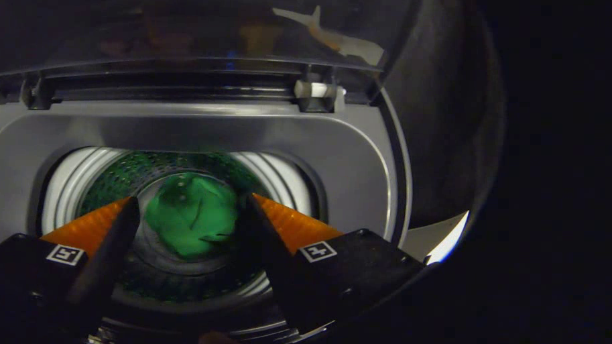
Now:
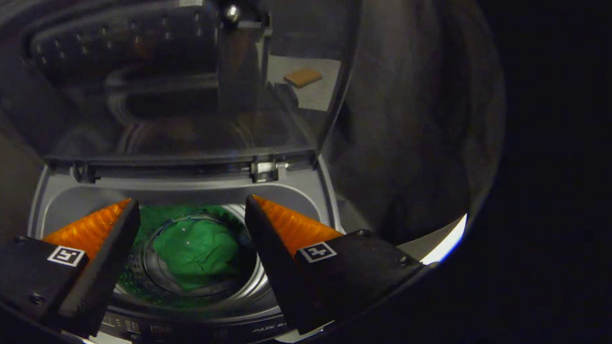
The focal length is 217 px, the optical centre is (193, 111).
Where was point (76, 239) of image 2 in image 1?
on the gripper
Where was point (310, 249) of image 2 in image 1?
on the gripper
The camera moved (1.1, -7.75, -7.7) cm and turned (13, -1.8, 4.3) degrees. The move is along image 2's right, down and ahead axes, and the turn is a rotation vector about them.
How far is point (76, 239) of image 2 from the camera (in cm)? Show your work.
Match in image 1: it moves with the camera, so can't triangulate
Depth ≈ 8.1 cm
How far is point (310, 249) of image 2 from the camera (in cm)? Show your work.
Match in image 1: it moves with the camera, so can't triangulate
Depth ≈ 6.5 cm
